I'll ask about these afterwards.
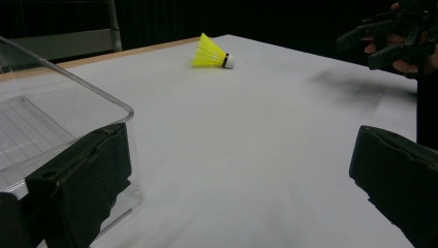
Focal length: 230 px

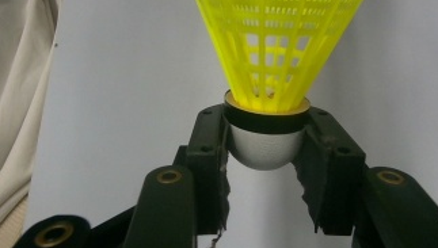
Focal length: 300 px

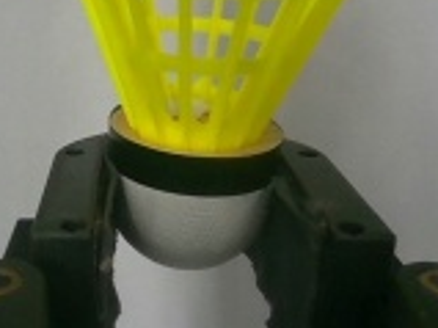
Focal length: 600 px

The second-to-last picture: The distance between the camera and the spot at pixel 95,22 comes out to 8.8 inches.
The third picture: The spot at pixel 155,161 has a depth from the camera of 3.2 inches.
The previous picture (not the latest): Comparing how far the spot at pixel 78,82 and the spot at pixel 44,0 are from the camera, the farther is the spot at pixel 44,0.
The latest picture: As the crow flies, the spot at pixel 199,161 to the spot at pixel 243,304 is 4.7 inches.
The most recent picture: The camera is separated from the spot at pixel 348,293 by 3.0 inches.
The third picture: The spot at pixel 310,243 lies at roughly 3.0 inches from the camera.
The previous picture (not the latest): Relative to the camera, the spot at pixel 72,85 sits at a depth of 8.5 inches.
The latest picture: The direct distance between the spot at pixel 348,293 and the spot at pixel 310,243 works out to 0.3 inches.
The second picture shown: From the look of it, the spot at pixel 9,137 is 9.4 inches from the camera.
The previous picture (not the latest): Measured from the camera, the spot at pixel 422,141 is 7.8 inches away.
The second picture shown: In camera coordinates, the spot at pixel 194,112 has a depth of 8.2 inches.
